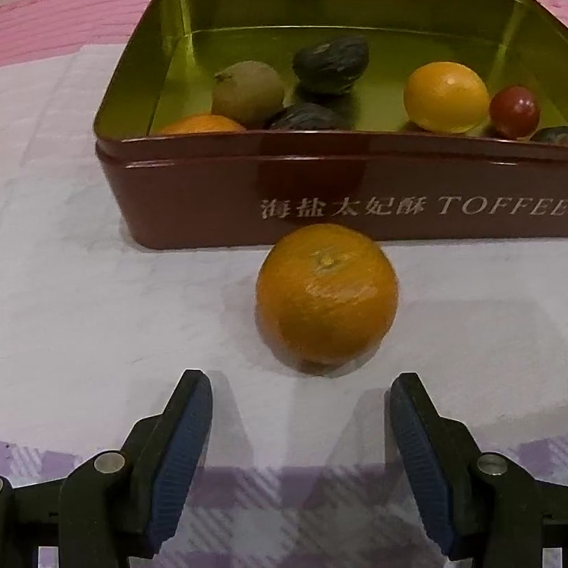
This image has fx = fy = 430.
To pan the camera from the small red fruit at <513, 111> toward the kiwi, which way should it not turn, right or left?
Answer: right
If the two objects switched spots, which would shift left in the camera's view, the kiwi or the small red fruit at <513, 111>?
Answer: the small red fruit
If the image is read out row by row starting from the top, is the large orange at <326, 303> reached after the kiwi?
Answer: yes
Which direction should the large orange at <326, 303> be pushed, toward the camera or away from the camera, so it ends up the same distance from the lens as the small red fruit at <513, 111>?
Answer: away from the camera
